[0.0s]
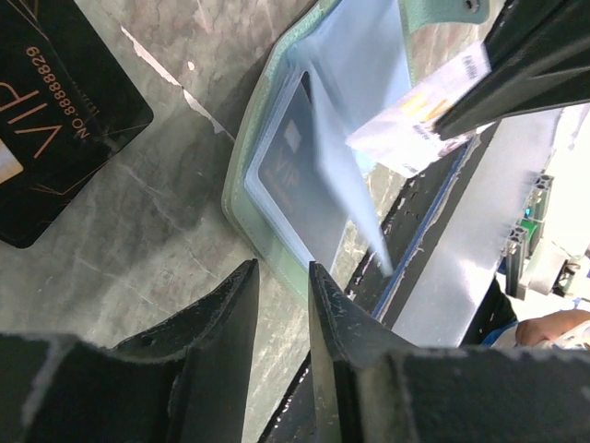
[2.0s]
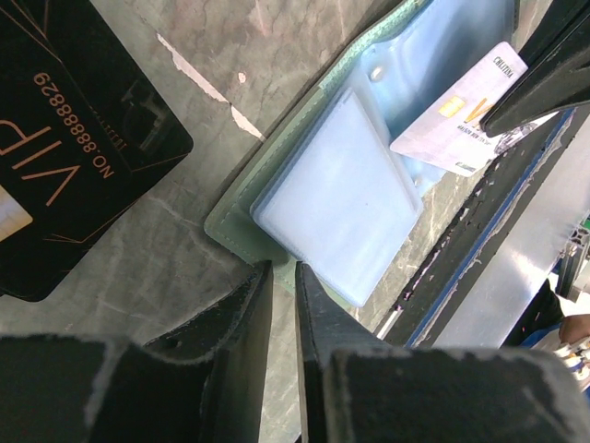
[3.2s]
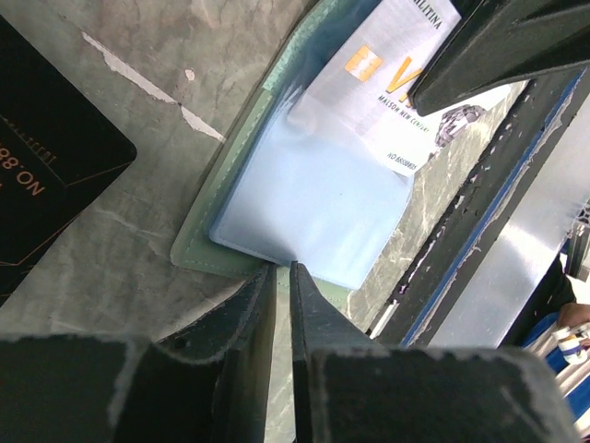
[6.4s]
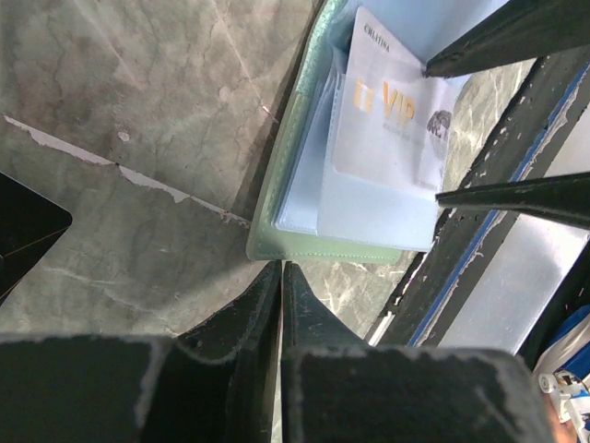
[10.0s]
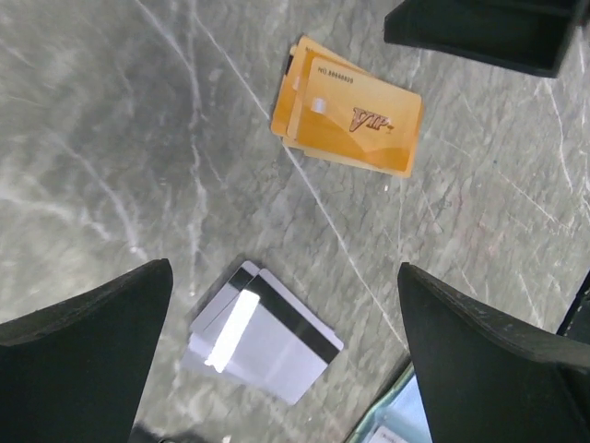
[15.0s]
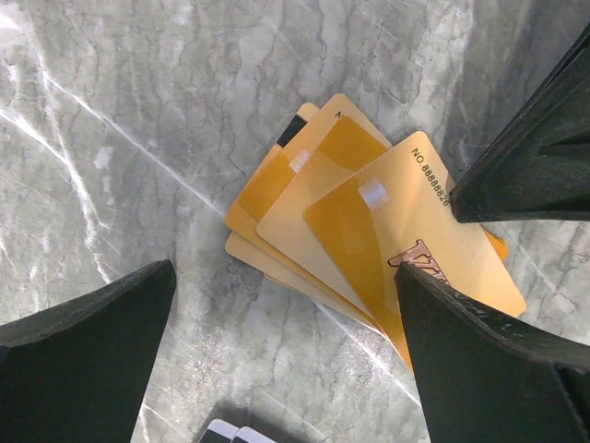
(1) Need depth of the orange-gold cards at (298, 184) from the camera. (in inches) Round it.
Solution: Its depth is about 6 inches.
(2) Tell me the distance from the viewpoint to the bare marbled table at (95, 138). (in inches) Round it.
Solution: The depth is 6 inches.
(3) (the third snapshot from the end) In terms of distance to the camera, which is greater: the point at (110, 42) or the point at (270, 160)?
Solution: The point at (270, 160), it's more distant.
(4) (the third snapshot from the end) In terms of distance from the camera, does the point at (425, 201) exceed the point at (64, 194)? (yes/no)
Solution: yes
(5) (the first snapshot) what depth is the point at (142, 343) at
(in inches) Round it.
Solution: 3 inches, roughly.
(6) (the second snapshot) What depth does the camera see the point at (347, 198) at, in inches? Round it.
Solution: It's 6 inches away.
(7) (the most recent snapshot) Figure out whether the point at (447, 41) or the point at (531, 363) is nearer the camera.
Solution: The point at (531, 363), I think.
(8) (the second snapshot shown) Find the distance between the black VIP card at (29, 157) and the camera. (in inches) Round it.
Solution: The black VIP card at (29, 157) sits about 3 inches away.
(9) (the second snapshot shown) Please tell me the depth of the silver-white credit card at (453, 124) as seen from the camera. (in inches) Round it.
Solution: I'd estimate 6 inches.
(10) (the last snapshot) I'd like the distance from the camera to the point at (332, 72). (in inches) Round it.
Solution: It's about 6 inches away.
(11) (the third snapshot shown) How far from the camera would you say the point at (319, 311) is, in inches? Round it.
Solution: Its depth is about 4 inches.
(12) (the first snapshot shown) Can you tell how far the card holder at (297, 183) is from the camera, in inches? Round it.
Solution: The camera is 8 inches from the card holder at (297, 183).
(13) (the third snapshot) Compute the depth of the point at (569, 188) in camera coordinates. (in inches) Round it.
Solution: It's roughly 19 inches from the lens.
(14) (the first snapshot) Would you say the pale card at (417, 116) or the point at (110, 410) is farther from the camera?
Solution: The pale card at (417, 116) is the farther one.
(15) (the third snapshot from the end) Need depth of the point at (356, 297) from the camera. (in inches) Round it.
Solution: 9 inches or so.
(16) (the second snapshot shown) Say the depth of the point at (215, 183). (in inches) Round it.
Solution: It's 5 inches away.
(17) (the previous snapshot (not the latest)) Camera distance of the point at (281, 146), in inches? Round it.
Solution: I'd estimate 10 inches.
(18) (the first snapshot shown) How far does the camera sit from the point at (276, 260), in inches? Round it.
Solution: The camera is 8 inches from the point at (276, 260).
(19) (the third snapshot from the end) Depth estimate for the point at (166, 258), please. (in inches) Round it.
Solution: I'd estimate 5 inches.
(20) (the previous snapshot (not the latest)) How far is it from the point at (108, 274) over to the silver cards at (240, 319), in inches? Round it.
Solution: The distance is about 3 inches.
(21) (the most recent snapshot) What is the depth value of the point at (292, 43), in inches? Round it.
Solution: Maybe 6 inches.
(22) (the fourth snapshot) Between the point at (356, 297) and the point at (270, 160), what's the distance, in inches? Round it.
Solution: Best guess: 5 inches.
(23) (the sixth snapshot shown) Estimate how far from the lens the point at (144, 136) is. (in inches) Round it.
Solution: I'd estimate 6 inches.
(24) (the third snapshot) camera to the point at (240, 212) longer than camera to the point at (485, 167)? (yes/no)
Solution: no
